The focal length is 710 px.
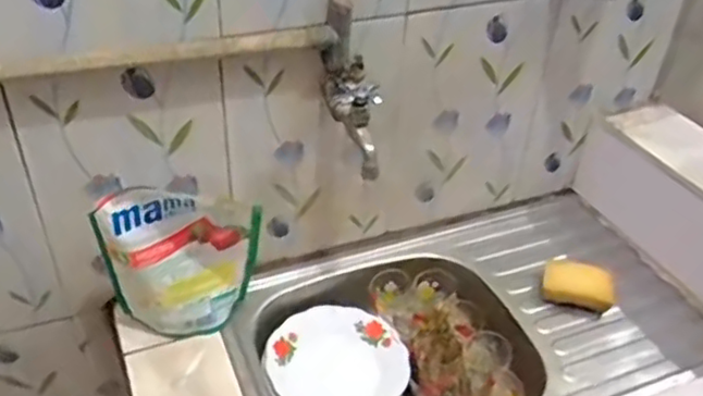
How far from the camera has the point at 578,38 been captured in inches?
41.14

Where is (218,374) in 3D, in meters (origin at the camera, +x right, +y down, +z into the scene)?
(-0.179, 0.238, 0.949)

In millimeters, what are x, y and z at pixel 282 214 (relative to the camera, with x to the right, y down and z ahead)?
(-103, 25, 1054)

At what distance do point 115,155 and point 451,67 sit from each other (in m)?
0.47

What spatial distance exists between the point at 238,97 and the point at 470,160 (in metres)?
0.42

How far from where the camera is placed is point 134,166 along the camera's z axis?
2.947ft

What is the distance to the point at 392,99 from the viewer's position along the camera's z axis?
0.99 metres

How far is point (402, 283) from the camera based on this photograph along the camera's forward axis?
1.11m

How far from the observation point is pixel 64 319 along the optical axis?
101.0 cm

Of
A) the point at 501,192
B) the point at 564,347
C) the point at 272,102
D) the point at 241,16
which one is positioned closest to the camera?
the point at 241,16

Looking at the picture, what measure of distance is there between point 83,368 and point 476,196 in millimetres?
690

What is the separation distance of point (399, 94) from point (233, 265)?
0.34m

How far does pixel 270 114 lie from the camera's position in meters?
0.93

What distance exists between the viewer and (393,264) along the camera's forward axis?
1105 millimetres

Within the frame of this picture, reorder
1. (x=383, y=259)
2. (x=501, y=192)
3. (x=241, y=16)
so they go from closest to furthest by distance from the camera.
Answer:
(x=241, y=16) → (x=383, y=259) → (x=501, y=192)

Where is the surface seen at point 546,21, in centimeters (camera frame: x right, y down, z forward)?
(27.8, -25.1, 100.3)

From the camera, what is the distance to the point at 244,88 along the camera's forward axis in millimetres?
891

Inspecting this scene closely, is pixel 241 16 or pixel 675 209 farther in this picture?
pixel 675 209

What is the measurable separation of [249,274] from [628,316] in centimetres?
58.2

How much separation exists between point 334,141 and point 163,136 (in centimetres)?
23.5

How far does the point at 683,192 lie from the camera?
1061 mm

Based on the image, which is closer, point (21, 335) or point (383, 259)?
point (21, 335)
